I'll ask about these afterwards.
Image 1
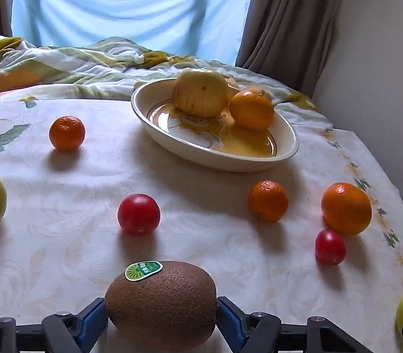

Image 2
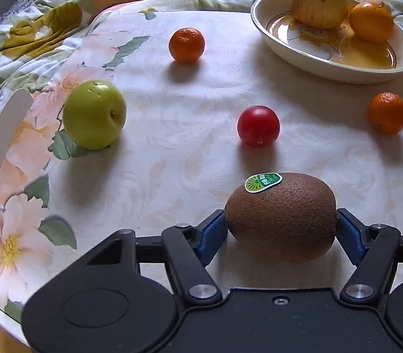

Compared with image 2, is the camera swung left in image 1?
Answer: No
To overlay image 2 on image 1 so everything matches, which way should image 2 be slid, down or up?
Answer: Down
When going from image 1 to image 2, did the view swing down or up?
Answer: Down
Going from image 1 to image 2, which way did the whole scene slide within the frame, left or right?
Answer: Right
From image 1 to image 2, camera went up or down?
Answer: Down
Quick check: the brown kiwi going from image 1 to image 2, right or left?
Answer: Right
